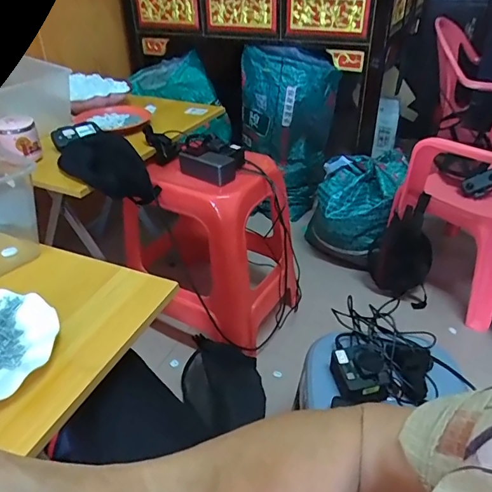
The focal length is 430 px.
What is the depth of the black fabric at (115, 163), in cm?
92.1
